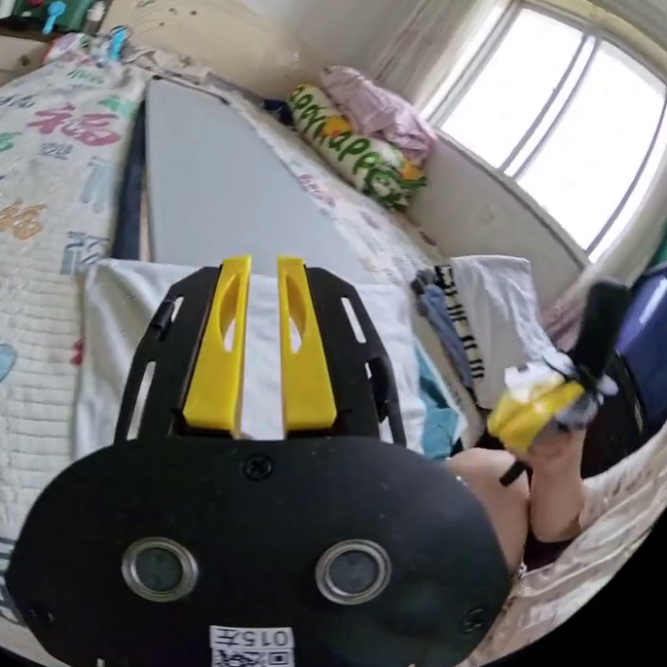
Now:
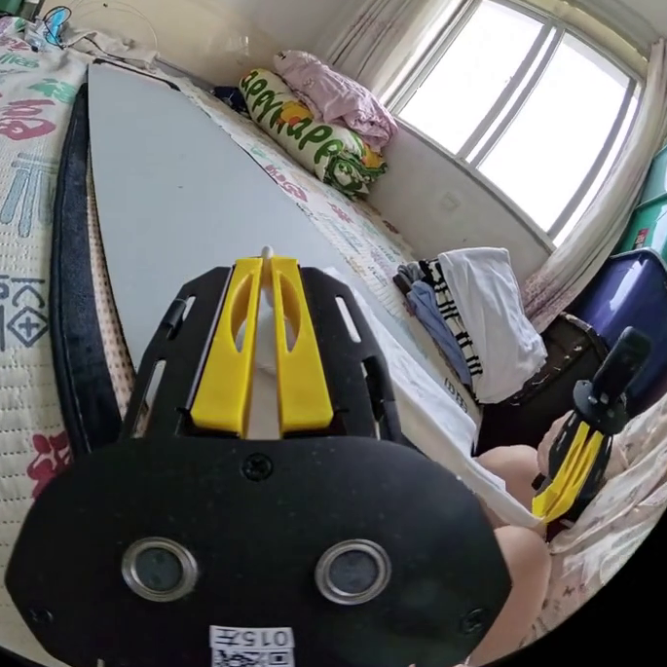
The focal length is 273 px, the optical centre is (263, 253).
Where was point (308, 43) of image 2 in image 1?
[354, 58]
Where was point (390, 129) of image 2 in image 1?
[430, 142]
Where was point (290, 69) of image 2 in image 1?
[335, 84]
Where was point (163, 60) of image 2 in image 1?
[216, 76]
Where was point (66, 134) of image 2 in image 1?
[129, 144]
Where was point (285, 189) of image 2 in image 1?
[315, 196]
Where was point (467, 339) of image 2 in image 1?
[472, 342]
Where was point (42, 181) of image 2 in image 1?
[111, 177]
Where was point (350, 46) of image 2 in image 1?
[394, 61]
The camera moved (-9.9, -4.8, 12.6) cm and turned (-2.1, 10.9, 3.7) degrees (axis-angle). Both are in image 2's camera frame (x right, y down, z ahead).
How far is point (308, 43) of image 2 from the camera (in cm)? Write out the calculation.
Match in image 1: (354, 58)
Lens distortion: too large to triangulate
Estimated depth ≈ 243.7 cm
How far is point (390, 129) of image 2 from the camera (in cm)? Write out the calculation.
Match in image 1: (430, 142)
Lens distortion: too large to triangulate
Estimated depth ≈ 183.4 cm
